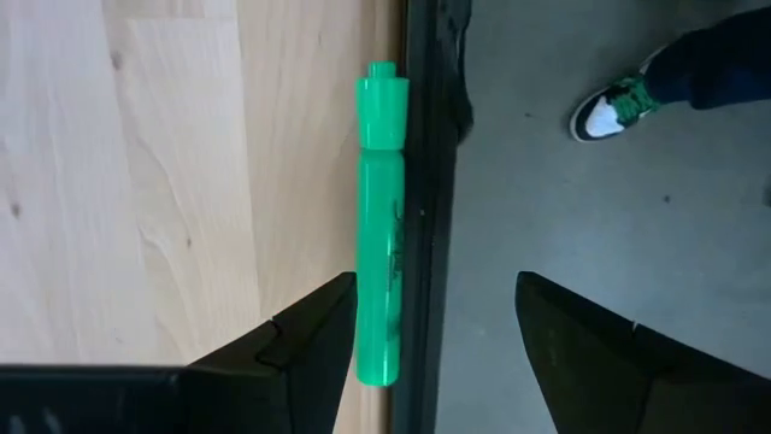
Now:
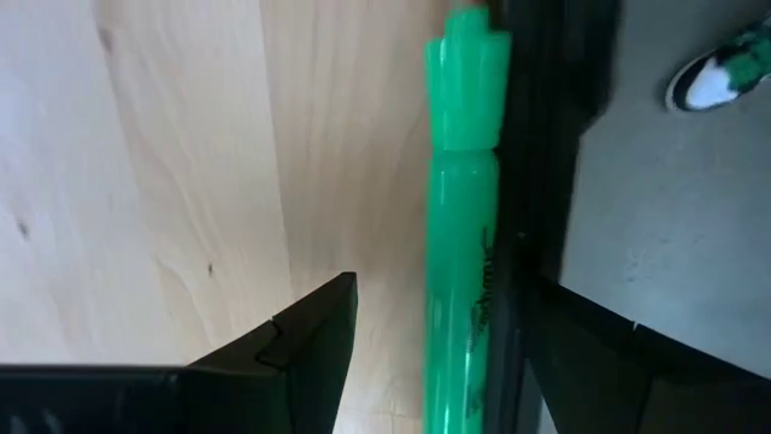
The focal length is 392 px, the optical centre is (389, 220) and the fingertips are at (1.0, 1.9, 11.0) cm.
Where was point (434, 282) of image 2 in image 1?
[362, 245]
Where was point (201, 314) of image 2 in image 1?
[177, 278]
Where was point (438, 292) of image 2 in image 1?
[365, 251]
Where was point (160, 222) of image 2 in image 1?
[148, 205]
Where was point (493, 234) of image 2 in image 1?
[401, 209]
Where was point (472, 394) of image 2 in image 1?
[391, 324]
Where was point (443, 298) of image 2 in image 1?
[370, 256]
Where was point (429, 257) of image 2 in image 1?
[359, 226]
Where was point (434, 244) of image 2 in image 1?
[361, 213]
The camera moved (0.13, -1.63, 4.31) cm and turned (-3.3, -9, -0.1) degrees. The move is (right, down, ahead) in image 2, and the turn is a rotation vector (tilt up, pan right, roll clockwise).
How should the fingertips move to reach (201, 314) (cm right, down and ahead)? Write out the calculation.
Match in image 1: (177, 278)
Lens distortion: small
Without the rotation = (177, 278) rotated by (3.3, 9, 0.1) degrees = (252, 252)
Shift in y = 252 − 314 = -62 px
Pixels from centre = 252 − 220 = 32 px
Depth = (focal length × move down − pixels from centre × move ahead) / shift = (392 × (-1.63) − 32 × 4.31) / (-62) = (-638.96 − 137.92) / (-62) = -776.88 / (-62) = 12.5 cm
Right of the camera = (x − centre x) × depth / focal length = (201 − 389) × 12.5 / 392 = -6.0 cm
Down from the camera = (y − centre y) × depth / focal length = (314 − 220) × 12.5 / 392 = 3.0 cm
Offset = (right, down, depth) − fingertips = (-6.0, 3.0, 12.5) − (1.0, 1.9, 11.0) = (-7.0, 1.1, 1.5) cm
Would closing now pinch that exact spot? no
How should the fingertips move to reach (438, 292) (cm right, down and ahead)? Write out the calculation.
Match in image 1: (365, 251)
Lens distortion: small
Without the rotation = (365, 251) rotated by (3.3, 9, 0.1) degrees = (427, 228)
Shift in y = 228 − 292 = -64 px
Pixels from centre = 228 − 220 = 8 px
Depth = (focal length × move down − pixels from centre × move ahead) / shift = (392 × (-1.63) − 8 × 4.31) / (-64) = (-638.96 − 34.48) / (-64) = -673.44 / (-64) = 10.5 cm
Right of the camera = (x − centre x) × depth / focal length = (438 − 389) × 10.5 / 392 = 1.3 cm
Down from the camera = (y − centre y) × depth / focal length = (292 − 220) × 10.5 / 392 = 1.9 cm
Offset = (right, down, depth) − fingertips = (1.3, 1.9, 10.5) − (1.0, 1.9, 11.0) = (0.3, 0.0, -0.5) cm
Would closing now pinch that exact spot? yes
